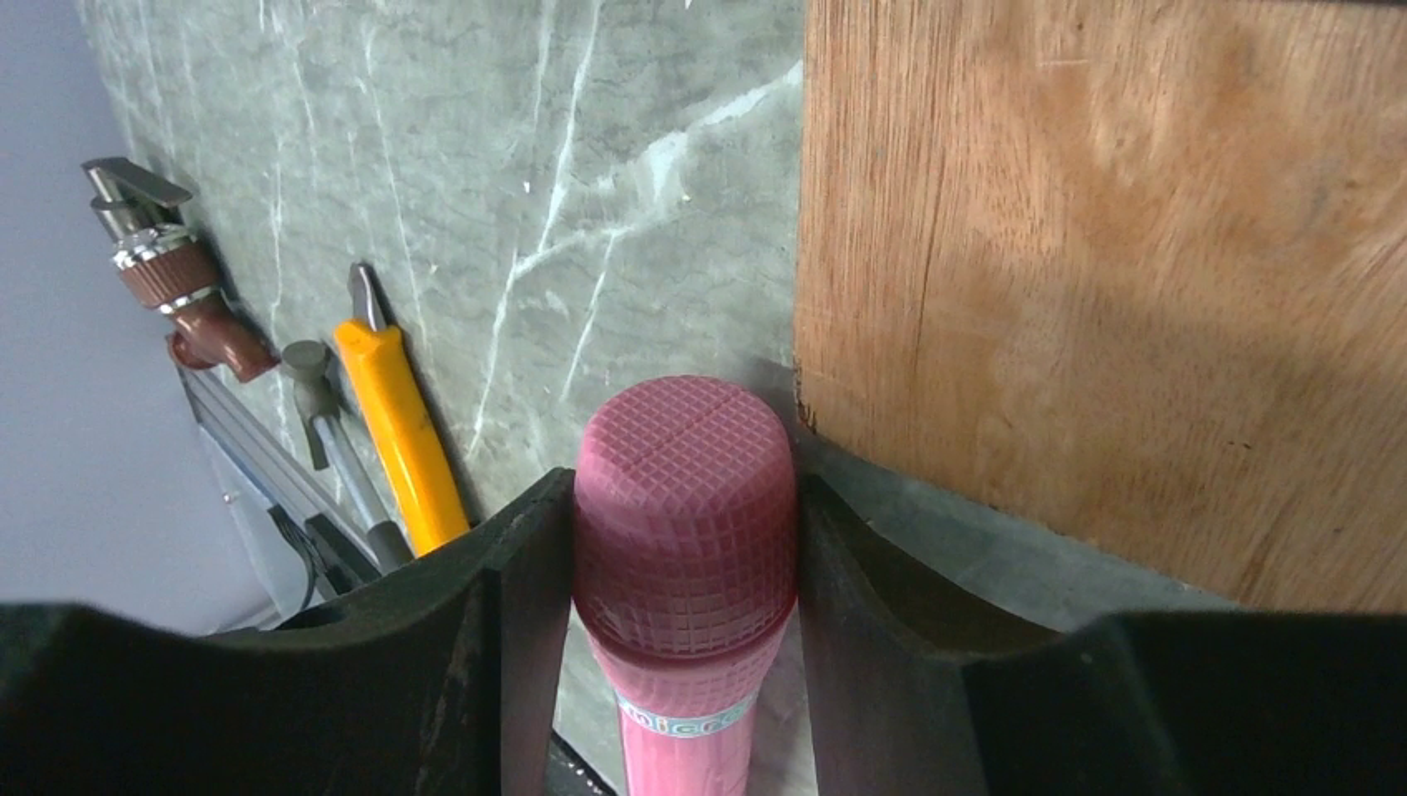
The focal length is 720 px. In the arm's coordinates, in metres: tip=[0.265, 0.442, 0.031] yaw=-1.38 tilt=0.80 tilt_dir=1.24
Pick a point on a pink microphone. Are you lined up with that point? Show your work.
Pink microphone: at (686, 476)
Going straight down, the gripper lands at: (707, 473)
Offset right in the picture ~ 0.017 m, after correcting for the viewing angle (in raw pixels, the point is left of the landing spot)
Offset up in the picture ~ 0.019 m
Picture right, in the arm's axes = (cos(yaw), sin(yaw)) = (cos(-1.38), sin(-1.38)) = (0.190, -0.982)
Picture up, in the arm's axes = (-sin(yaw), cos(yaw)) = (0.982, 0.190)
Move = offset right * picture right + offset up * picture up = 0.017 * (0.190, -0.982) + 0.019 * (0.982, 0.190) = (0.022, -0.013) m
Goal = tip + move = (0.265, 0.442) + (0.022, -0.013) = (0.287, 0.429) m
Distance to move = sqrt(0.022**2 + (-0.013)**2) = 0.026 m
Lined up (within 0.02 m)? 0.026 >= 0.02, so no
